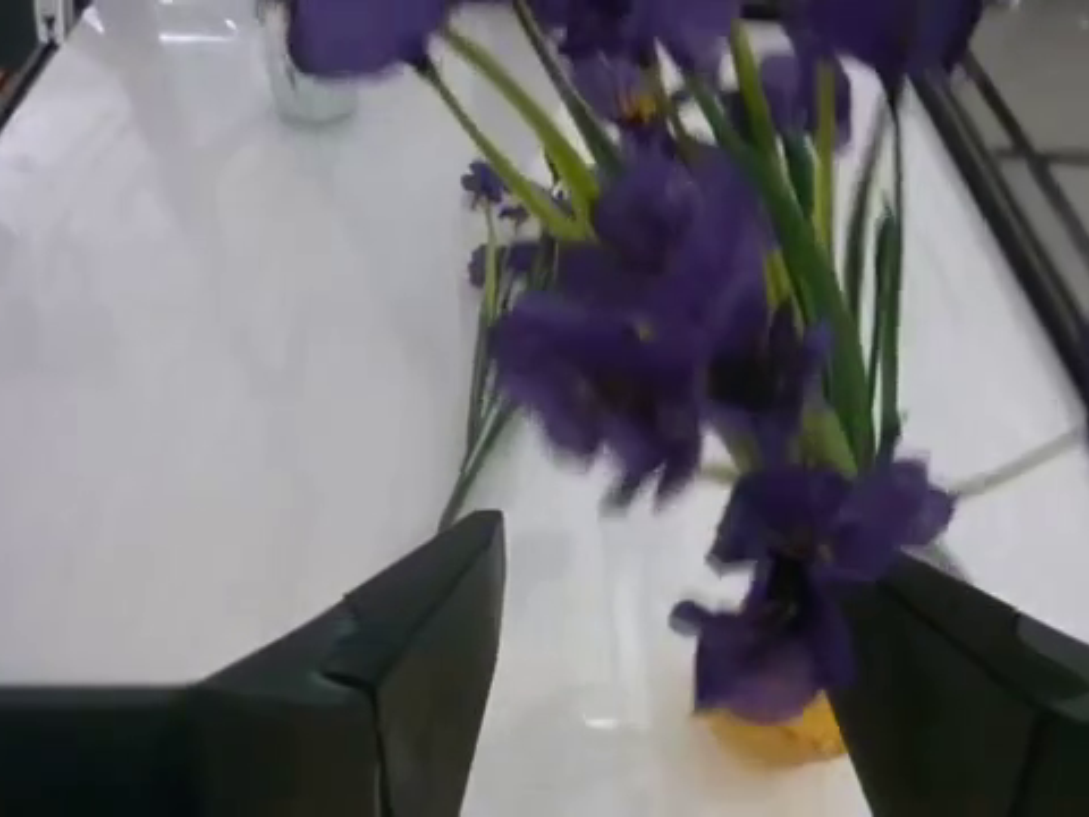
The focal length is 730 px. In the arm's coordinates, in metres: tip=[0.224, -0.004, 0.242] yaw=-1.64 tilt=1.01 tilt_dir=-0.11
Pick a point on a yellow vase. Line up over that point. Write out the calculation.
Yellow vase: at (799, 740)
Spot straight below the gripper: (660, 536)
Offset right in the image ~ 0.081 m
Offset up in the image ~ 0.016 m, after correcting for the viewing angle (in raw pixels, the point is below the landing spot)
Image right, in the arm's axes = (cos(yaw), sin(yaw)) = (cos(-1.64), sin(-1.64)) = (-0.069, -0.998)
Image up, in the arm's axes = (-sin(yaw), cos(yaw)) = (0.998, -0.069)
Move = offset right * image right + offset up * image up = 0.081 * (-0.069, -0.998) + 0.016 * (0.998, -0.069) = (0.010, -0.082) m
Goal = tip + move = (0.224, -0.004) + (0.010, -0.082) = (0.234, -0.086) m
Length of the move = sqrt(0.010**2 + (-0.082)**2) = 0.083 m
Lined up to begin with (within 0.02 m)? 0.083 >= 0.02, so no
